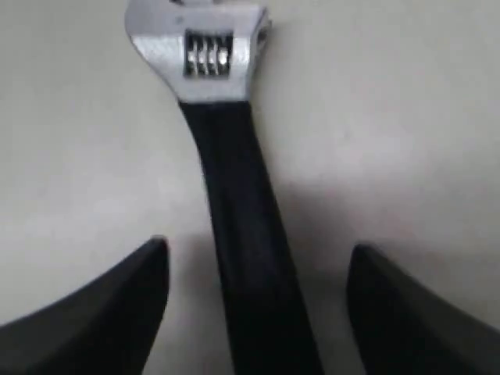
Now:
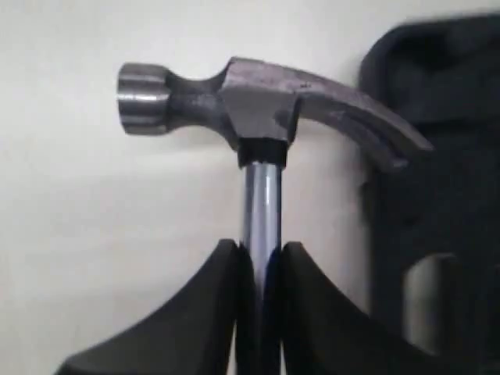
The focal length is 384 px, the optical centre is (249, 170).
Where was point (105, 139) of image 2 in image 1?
out of view
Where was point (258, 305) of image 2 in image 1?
moved
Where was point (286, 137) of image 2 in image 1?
moved
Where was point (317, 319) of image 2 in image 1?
on the gripper
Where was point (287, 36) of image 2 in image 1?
out of view
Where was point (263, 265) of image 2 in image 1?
moved
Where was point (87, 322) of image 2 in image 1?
out of view
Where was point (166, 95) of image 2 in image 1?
out of view
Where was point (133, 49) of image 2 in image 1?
out of view
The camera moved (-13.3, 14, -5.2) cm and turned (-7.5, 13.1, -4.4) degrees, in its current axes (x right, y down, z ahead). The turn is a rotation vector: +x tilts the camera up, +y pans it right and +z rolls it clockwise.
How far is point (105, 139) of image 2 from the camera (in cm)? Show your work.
Same point in image 1: out of view, so can't triangulate
Depth by eye ≈ 18.9 cm
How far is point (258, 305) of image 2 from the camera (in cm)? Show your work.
Same point in image 1: it moved, so can't triangulate
Depth by eye ≈ 10.2 cm
